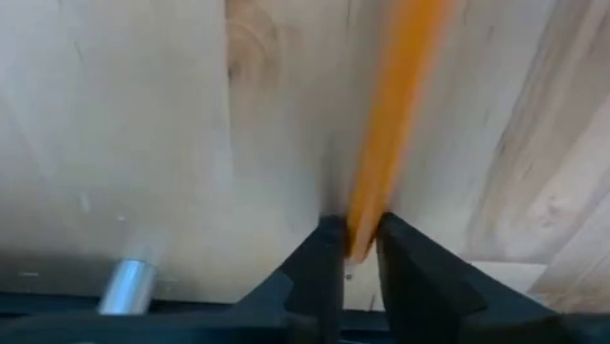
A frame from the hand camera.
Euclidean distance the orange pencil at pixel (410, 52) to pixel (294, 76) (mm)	20
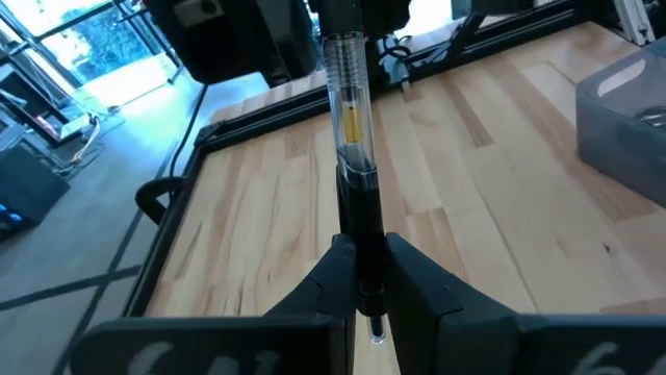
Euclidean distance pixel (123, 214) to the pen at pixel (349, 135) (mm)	2800
